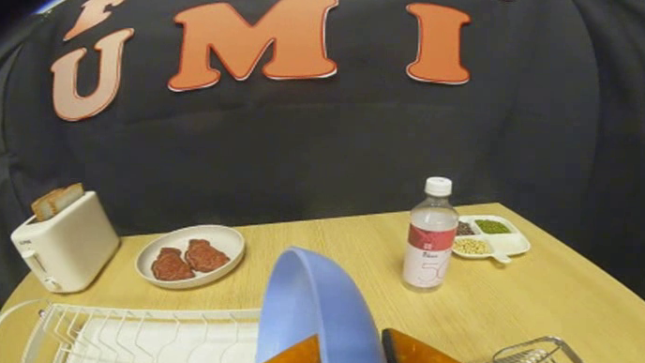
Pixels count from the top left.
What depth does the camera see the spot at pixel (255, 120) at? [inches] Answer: 23.9
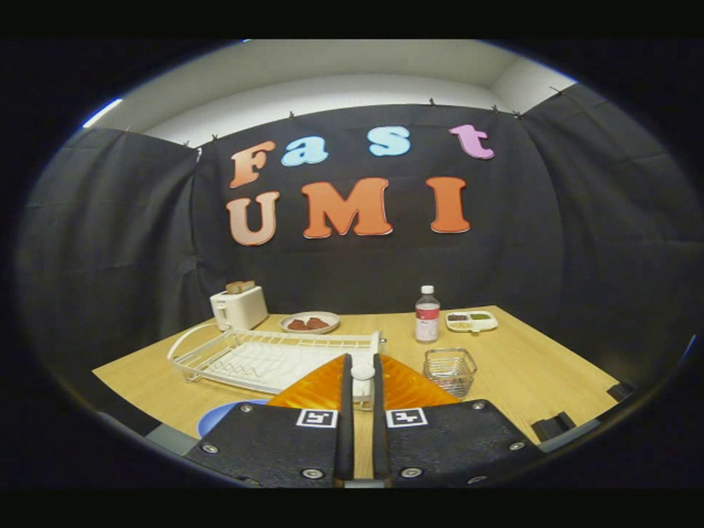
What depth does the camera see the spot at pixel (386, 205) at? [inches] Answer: 34.8
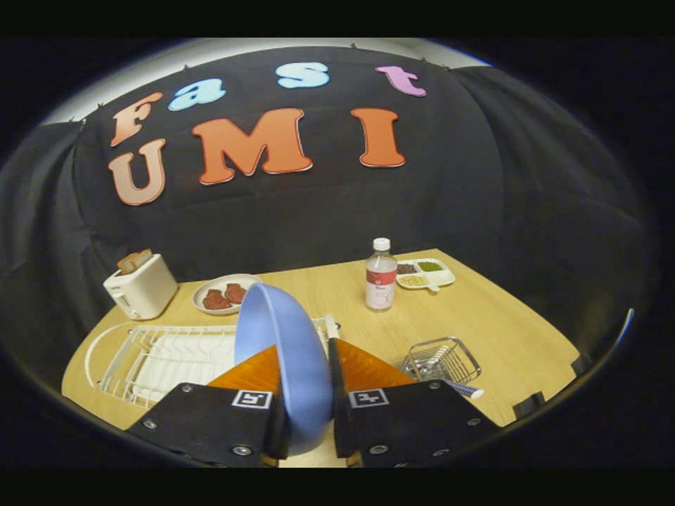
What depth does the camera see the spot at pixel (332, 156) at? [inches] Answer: 24.9
